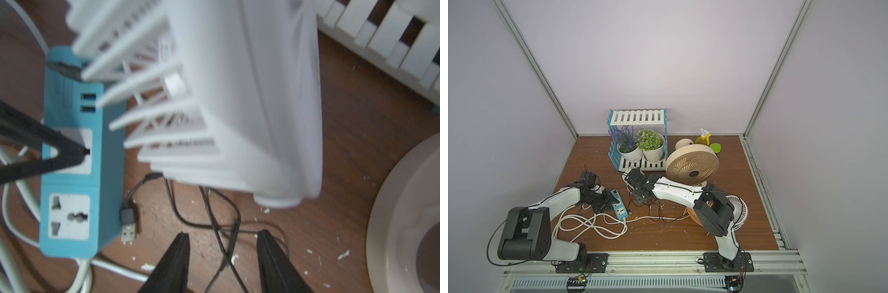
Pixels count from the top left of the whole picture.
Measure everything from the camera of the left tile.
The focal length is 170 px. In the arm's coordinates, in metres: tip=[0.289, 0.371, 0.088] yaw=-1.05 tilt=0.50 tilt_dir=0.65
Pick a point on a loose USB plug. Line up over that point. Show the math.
Loose USB plug: at (129, 220)
Spot straight below the gripper: (223, 205)
Error right in the image ≈ -0.091 m
Error up in the image ≈ -0.014 m
Image right, in the arm's axes = (cos(yaw), sin(yaw)) = (cos(-1.05), sin(-1.05)) = (0.498, -0.867)
Image up, in the arm's axes = (-sin(yaw), cos(yaw)) = (0.867, 0.498)
Move = error right × image right + error up × image up = -0.091 × (0.498, -0.867) + (-0.014) × (0.867, 0.498) = (-0.057, 0.072) m
Target = tip + move = (0.289, 0.371) + (-0.057, 0.072) = (0.232, 0.443) m
Distance to move = √((-0.057)² + 0.072²) = 0.092 m
Lined up already (within 0.02 m)? 0.092 ≥ 0.02, so no
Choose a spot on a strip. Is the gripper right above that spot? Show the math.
Strip: at (77, 177)
Spot straight below the gripper: (223, 205)
Error right in the image ≈ -0.118 m
Error up in the image ≈ 0.028 m
Image right, in the arm's axes = (cos(yaw), sin(yaw)) = (cos(-1.05), sin(-1.05)) = (0.498, -0.867)
Image up, in the arm's axes = (-sin(yaw), cos(yaw)) = (0.867, 0.498)
Move = error right × image right + error up × image up = -0.118 × (0.498, -0.867) + 0.028 × (0.867, 0.498) = (-0.034, 0.116) m
Target = tip + move = (0.289, 0.371) + (-0.034, 0.116) = (0.255, 0.487) m
Distance to move = √((-0.034)² + 0.116²) = 0.121 m
Lined up (within 0.02 m)? 0.121 ≥ 0.02, so no
